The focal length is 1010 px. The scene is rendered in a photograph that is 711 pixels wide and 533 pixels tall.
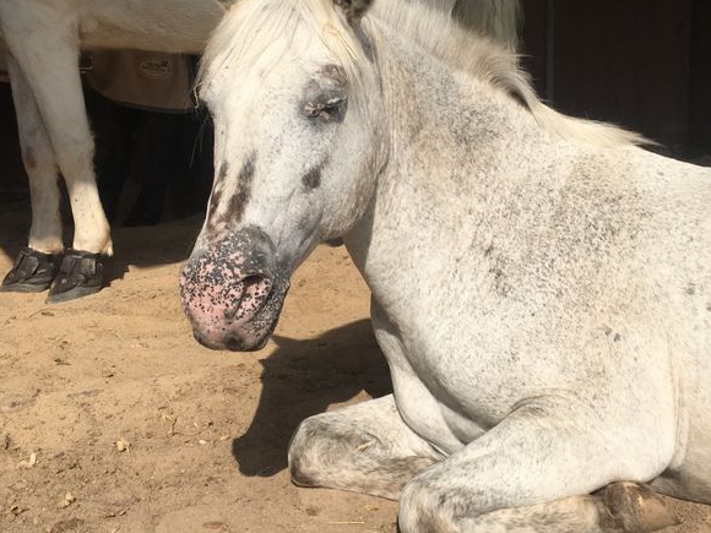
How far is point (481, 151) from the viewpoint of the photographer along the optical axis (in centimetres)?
284

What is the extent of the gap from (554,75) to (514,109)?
17.9ft

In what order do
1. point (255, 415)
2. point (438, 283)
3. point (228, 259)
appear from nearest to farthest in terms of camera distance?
point (228, 259), point (438, 283), point (255, 415)

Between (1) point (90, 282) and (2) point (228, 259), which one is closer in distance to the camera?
(2) point (228, 259)

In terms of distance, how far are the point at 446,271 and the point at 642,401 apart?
622mm

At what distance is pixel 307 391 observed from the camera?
3.81 metres

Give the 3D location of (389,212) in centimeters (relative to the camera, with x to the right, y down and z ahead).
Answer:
(9, -15, 277)

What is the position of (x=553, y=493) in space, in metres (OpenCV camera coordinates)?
(0.49, 0.56, 2.51)

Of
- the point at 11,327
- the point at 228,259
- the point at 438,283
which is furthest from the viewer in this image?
the point at 11,327

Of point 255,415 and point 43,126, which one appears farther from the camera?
point 43,126

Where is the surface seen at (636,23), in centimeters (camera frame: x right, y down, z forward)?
(242, -209, 848)

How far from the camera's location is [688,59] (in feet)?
29.1

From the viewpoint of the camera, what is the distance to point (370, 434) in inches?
121

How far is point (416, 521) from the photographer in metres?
2.55

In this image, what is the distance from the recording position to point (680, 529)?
266cm

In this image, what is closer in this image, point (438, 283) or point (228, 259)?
point (228, 259)

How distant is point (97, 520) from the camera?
295 centimetres

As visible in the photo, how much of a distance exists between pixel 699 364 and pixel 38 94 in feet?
11.8

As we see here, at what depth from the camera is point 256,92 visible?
7.87ft

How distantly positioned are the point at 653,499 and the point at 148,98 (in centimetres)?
454

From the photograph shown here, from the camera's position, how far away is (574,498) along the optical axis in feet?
8.33

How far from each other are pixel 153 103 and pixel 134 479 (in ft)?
11.7

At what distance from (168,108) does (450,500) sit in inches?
170
